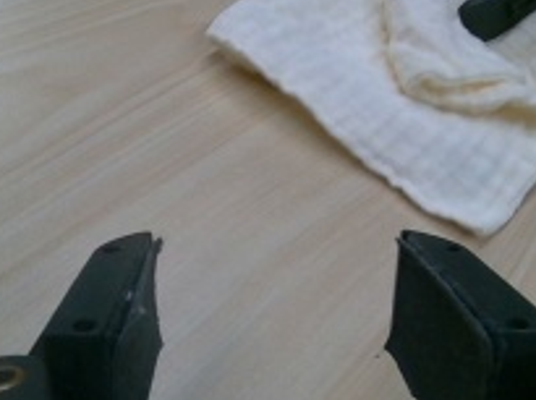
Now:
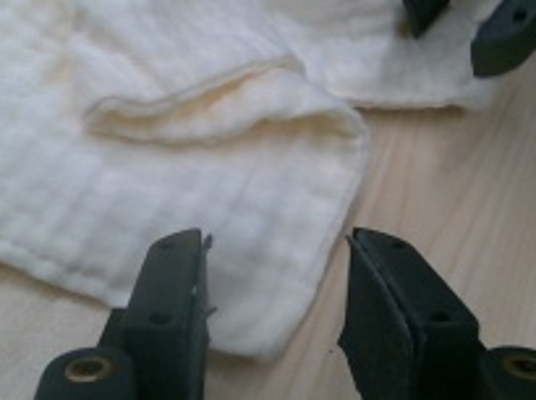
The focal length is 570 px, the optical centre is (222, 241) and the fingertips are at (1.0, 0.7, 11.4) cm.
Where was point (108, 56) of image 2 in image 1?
[423, 53]
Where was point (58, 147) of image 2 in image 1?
[380, 92]
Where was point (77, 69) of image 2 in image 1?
[401, 56]
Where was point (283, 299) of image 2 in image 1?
[494, 210]
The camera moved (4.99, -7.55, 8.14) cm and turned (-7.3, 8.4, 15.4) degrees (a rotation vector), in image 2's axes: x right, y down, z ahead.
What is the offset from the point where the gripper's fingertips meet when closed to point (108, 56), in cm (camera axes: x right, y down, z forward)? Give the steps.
Match in image 1: (423, 53)
Lens distortion: small
Without the rotation = (423, 53) rotated by (7.3, -8.4, -15.4) degrees = (275, -60)
Parallax in x = 275 - 108 = 167 px
Pixels from centre = 275 - 222 = 53 px
Depth = (focal length · move right - pixels from centre · move ahead) / parallax = (570 · 4.99 - 53 · 8.14) / 167 = (2844.3 - 431.42) / 167 = 2412.88 / 167 = 14.4 cm
Right of the camera = (x - centre x) · depth / focal length = (108 - 222) · 14.4 / 570 = -2.9 cm
Down from the camera = (y - centre y) · depth / focal length = (56 - 241) · 14.4 / 570 = -4.7 cm
Offset = (right, down, depth) - fingertips = (-2.9, -4.7, 14.4) - (1.0, 0.7, 11.4) = (-3.9, -5.4, 3.0) cm
Between the fingers? no
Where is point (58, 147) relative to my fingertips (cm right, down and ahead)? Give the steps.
Match in image 1: (380, 92)
Lens distortion: small
Without the rotation = (380, 92) rotated by (7.3, -8.4, -15.4) degrees = (243, -10)
Parallax in x = 243 - 58 = 185 px
Pixels from centre = 243 - 222 = 21 px
Depth = (focal length · move right - pixels from centre · move ahead) / parallax = (570 · 4.99 - 21 · 8.14) / 185 = (2844.3 - 170.94) / 185 = 2673.36 / 185 = 14.5 cm
Right of the camera = (x - centre x) · depth / focal length = (58 - 222) · 14.5 / 570 = -4.2 cm
Down from the camera = (y - centre y) · depth / focal length = (147 - 241) · 14.5 / 570 = -2.4 cm
Offset = (right, down, depth) - fingertips = (-4.2, -2.4, 14.5) - (1.0, 0.7, 11.4) = (-5.2, -3.1, 3.1) cm
Between the fingers? no
